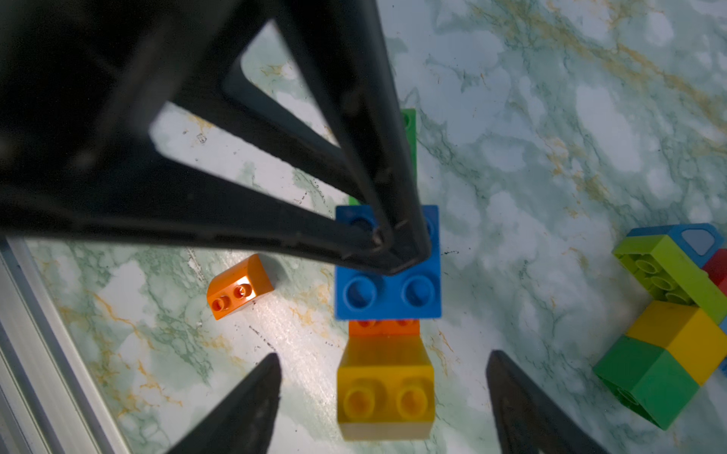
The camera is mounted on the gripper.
Gripper needs to face the blue brick at <387, 292>. What's the shift across and up/down?
Options: right 2 mm; down 40 mm | right 2 mm; up 40 mm
Answer:
right 2 mm; up 40 mm
From where this photo was taken, how far away is the yellow brick at <385, 392>?
Options: 42 mm | 76 mm
Answer:
76 mm
How much left-right adjustment before the fingers are lined up with the yellow brick at <385, 392> in mm?
Answer:
Right 2 mm.
